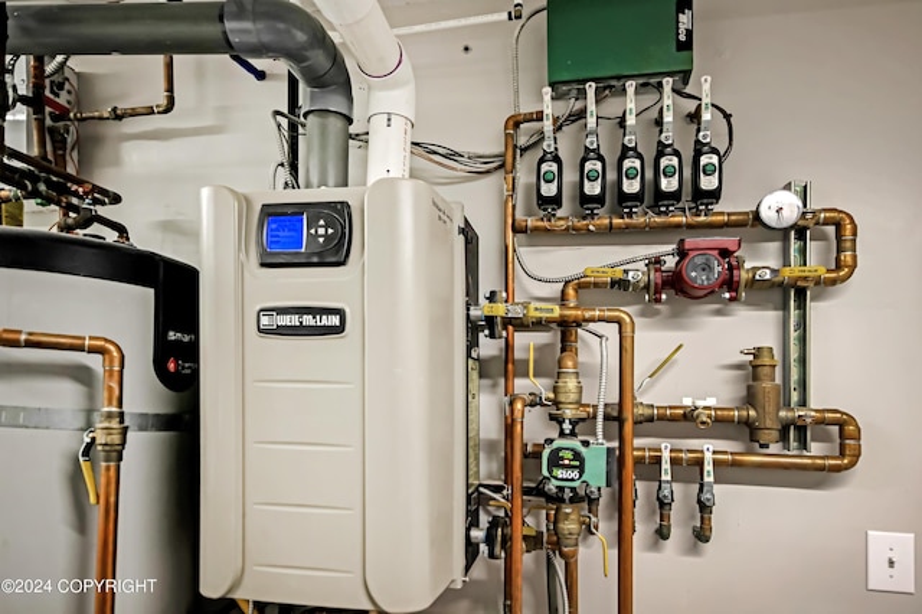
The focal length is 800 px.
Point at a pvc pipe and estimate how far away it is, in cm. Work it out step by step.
Location: (326, 150)
Edges: (324, 186), (327, 111)
Size in the image = sqrt((327 - 324)**2 + (186 - 111)**2) = 75 px
True size ~ 13.1 cm
Depth = focal length * true size / size in the image = 800 * 13.1 / 75 = 139.7 cm
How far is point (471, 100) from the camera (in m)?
1.662
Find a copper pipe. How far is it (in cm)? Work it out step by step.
Location: (512, 293)
Edges: (507, 600), (512, 116)
Size in the image = sqrt((512 - 507)**2 + (600 - 116)**2) = 484 px
True size ~ 95.7 cm
Depth = focal length * true size / size in the image = 800 * 95.7 / 484 = 158.2 cm
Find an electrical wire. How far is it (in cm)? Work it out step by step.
Location: (582, 274)
Edges: (522, 270), (676, 252)
Size in the image = sqrt((676 - 522)**2 + (270 - 252)**2) = 155 px
True size ~ 30.2 cm
Depth = focal length * true size / size in the image = 800 * 30.2 / 155 = 155.9 cm
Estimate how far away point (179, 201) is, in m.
1.784
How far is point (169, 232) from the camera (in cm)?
178.7
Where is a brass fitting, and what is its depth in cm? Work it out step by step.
Location: (764, 397)
Edges: (761, 346), (767, 447)
Size in the image = sqrt((767 - 761)**2 + (447 - 346)**2) = 101 px
True size ~ 18.2 cm
Depth = focal length * true size / size in the image = 800 * 18.2 / 101 = 144.2 cm
